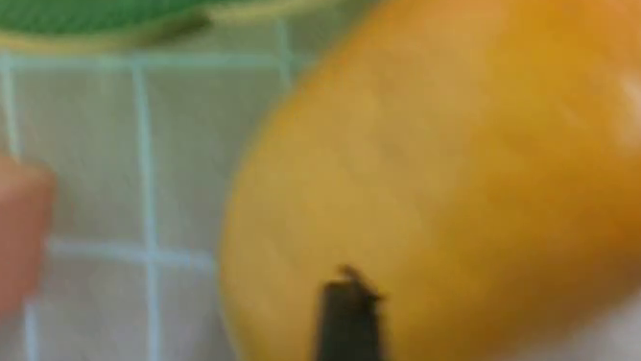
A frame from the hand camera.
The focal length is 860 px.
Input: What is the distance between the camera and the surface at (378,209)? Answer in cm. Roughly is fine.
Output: 15
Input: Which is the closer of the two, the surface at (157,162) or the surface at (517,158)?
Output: surface at (517,158)
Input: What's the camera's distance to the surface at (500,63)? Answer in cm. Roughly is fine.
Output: 14
